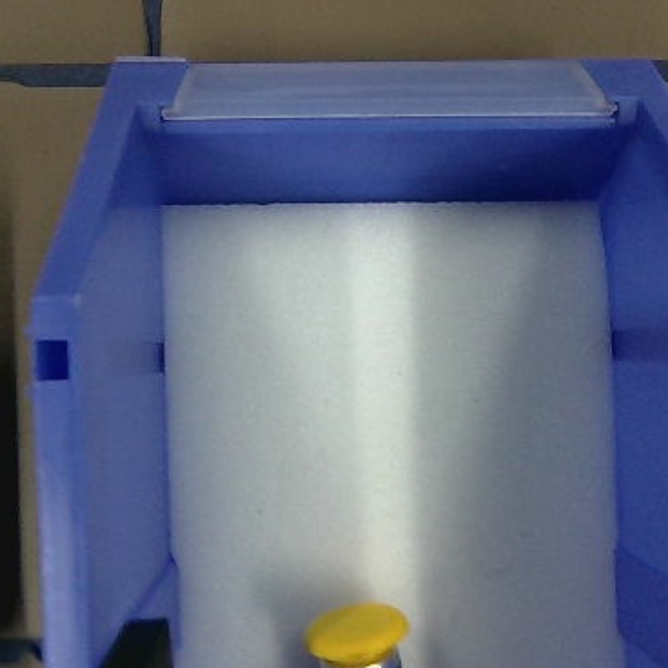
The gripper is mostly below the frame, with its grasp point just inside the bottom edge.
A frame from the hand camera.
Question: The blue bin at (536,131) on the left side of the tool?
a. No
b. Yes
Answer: a

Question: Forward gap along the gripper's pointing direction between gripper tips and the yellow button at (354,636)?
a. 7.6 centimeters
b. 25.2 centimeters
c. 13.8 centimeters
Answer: c

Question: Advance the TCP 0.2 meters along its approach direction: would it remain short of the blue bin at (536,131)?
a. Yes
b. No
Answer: b

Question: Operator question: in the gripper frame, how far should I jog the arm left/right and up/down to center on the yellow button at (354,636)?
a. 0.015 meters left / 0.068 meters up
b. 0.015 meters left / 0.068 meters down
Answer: b

